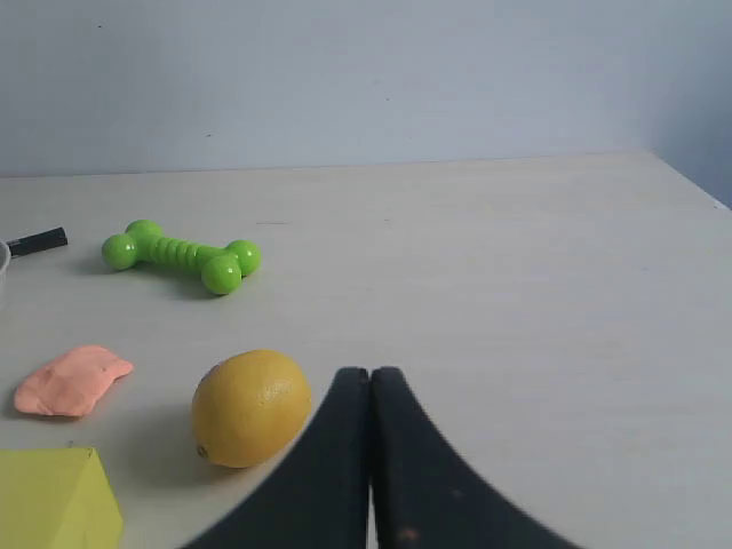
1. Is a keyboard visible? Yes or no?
No.
2. depth from camera for the lemon
In millimetres, please. Not visible? Then just say "n/a".
292 millimeters.
